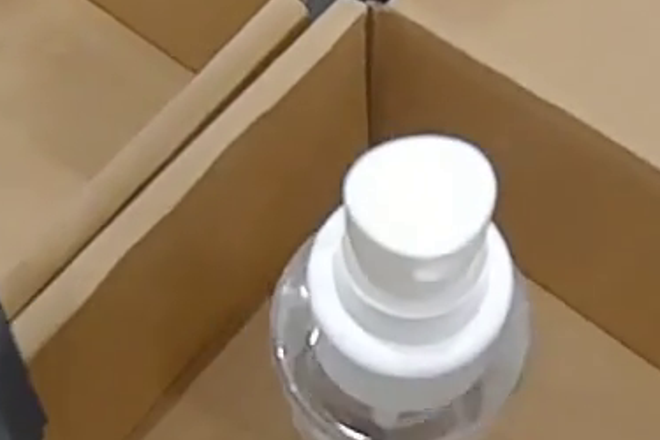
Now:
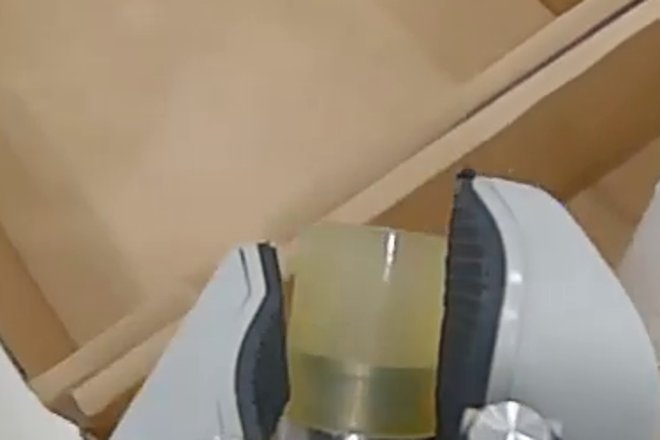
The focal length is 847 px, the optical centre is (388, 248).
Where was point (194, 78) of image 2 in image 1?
out of view
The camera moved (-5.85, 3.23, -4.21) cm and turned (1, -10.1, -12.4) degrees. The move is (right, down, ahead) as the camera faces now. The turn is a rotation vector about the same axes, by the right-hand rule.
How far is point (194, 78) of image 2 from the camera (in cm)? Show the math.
Same point in image 1: out of view, so can't triangulate
Depth: about 30.6 cm
